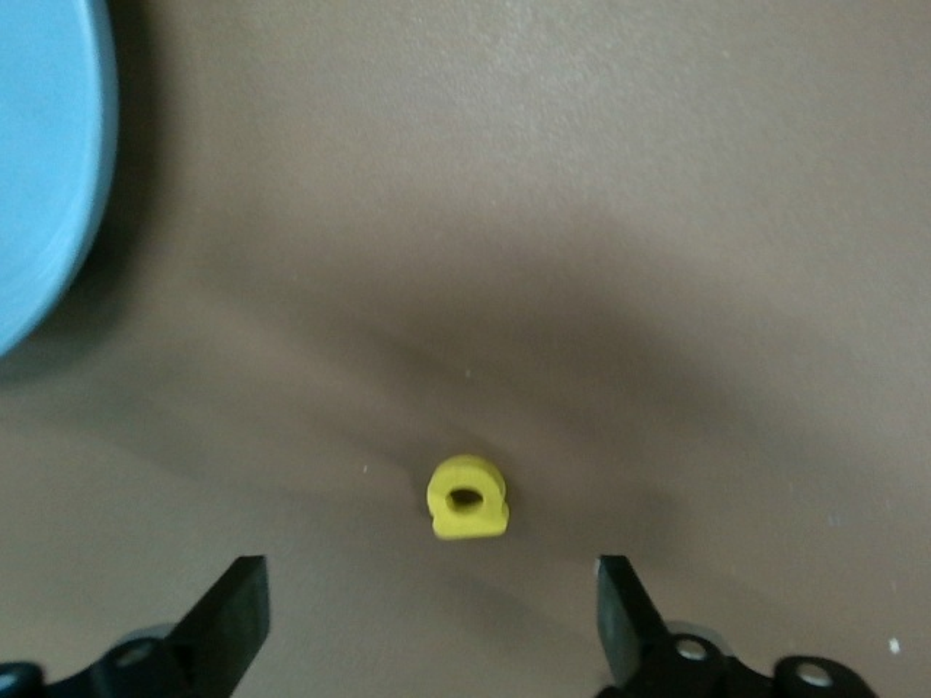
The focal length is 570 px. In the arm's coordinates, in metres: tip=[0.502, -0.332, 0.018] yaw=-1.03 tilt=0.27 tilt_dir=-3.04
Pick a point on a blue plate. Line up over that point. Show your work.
Blue plate: at (56, 42)
Where the gripper would land: (444, 531)
Offset right in the picture ≈ -0.099 m
Offset up in the picture ≈ 0.144 m
Picture right, in the arm's axes = (cos(yaw), sin(yaw)) = (cos(-1.03), sin(-1.03)) = (0.515, -0.857)
Picture up, in the arm's axes = (-sin(yaw), cos(yaw)) = (0.857, 0.515)
Move = offset right * picture right + offset up * picture up = -0.099 * (0.515, -0.857) + 0.144 * (0.857, 0.515) = (0.072, 0.159) m
Target = tip + move = (0.502, -0.332) + (0.072, 0.159) = (0.574, -0.173) m
Length of the move = sqrt(0.072^2 + 0.159^2) = 0.175 m
Lined up before moving (within 0.02 m)? 0.175 >= 0.02, so no
